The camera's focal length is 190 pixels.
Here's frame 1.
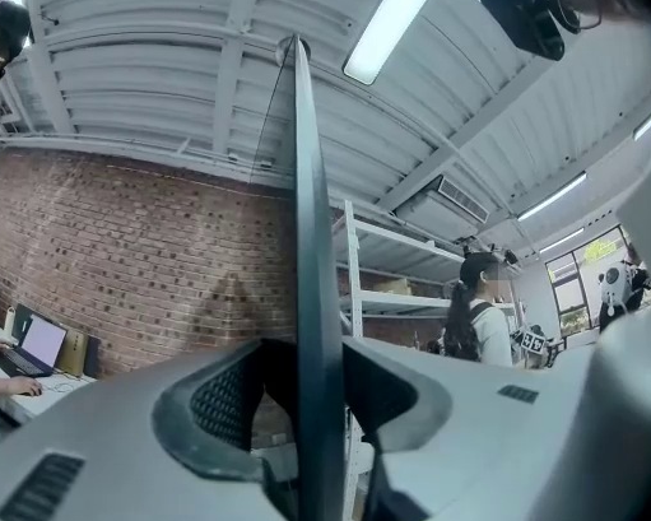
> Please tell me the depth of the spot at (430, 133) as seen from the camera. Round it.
1.5 m
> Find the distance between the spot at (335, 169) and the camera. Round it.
1.9 m
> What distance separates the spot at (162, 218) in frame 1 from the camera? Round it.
1.1 m
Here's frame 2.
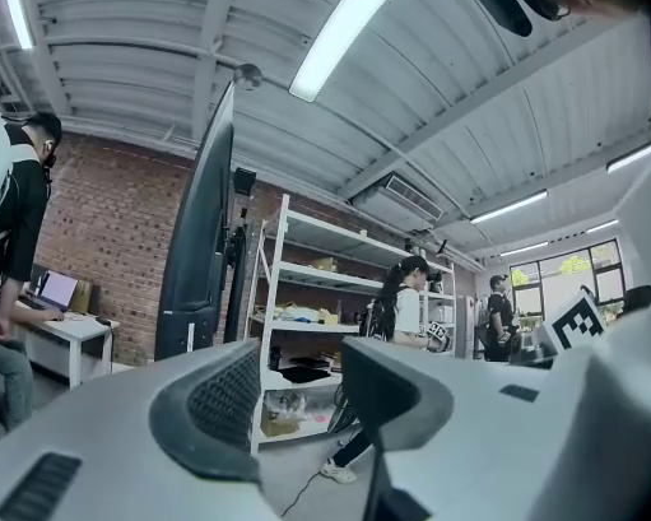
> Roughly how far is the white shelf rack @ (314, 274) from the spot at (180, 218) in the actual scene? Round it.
1.2 m
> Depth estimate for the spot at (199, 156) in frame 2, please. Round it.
0.3 m
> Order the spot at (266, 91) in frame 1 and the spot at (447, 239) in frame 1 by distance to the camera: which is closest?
The spot at (266, 91) in frame 1
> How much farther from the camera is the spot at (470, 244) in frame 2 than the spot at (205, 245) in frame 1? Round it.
2.8 m
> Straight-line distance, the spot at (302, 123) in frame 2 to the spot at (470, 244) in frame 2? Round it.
4.5 m
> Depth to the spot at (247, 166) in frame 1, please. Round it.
1.5 m
